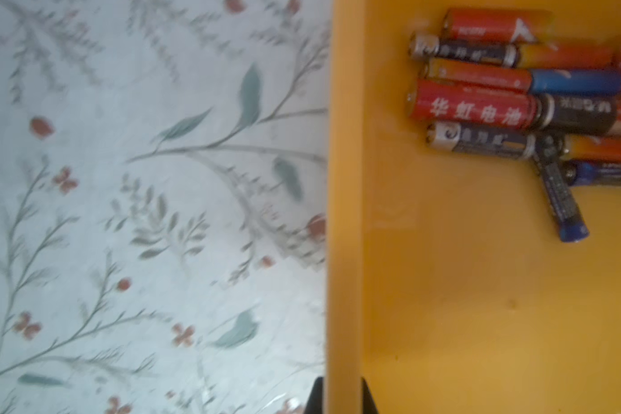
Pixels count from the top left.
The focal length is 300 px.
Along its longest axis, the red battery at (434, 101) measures 5.2 cm.
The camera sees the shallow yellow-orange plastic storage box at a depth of 13.5 cm.
